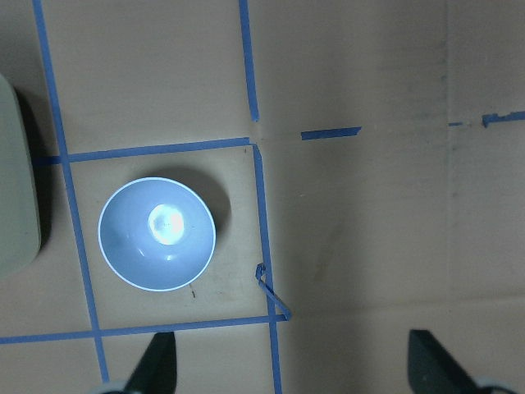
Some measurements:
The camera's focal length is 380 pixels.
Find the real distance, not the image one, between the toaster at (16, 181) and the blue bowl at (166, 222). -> 18.1 centimeters.
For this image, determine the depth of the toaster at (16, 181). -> 45.4 centimeters.
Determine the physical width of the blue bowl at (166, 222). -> 13.6 centimeters.
